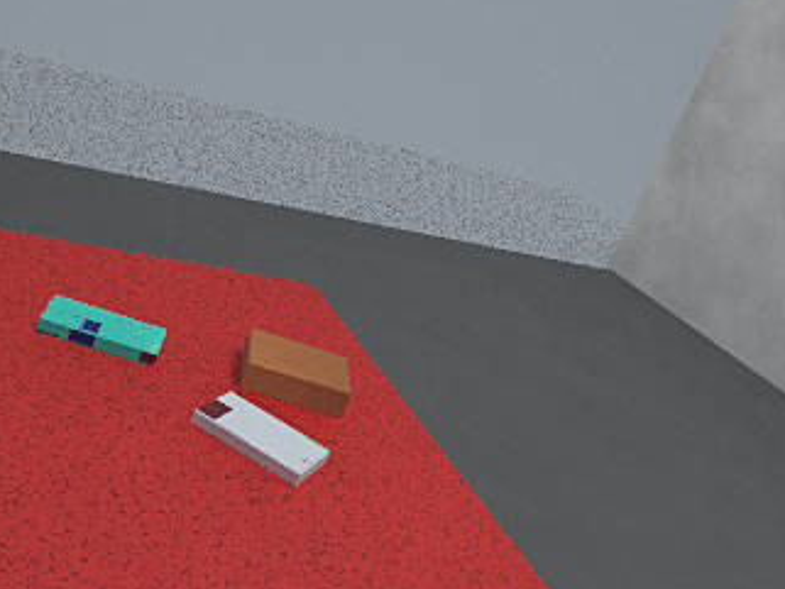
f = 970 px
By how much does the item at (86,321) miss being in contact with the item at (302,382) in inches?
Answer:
1.8
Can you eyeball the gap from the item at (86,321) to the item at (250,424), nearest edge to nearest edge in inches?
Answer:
1.7
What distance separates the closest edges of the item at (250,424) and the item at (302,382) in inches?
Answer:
0.8
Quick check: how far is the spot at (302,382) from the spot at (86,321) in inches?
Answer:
4.6
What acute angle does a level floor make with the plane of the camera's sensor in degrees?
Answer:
71
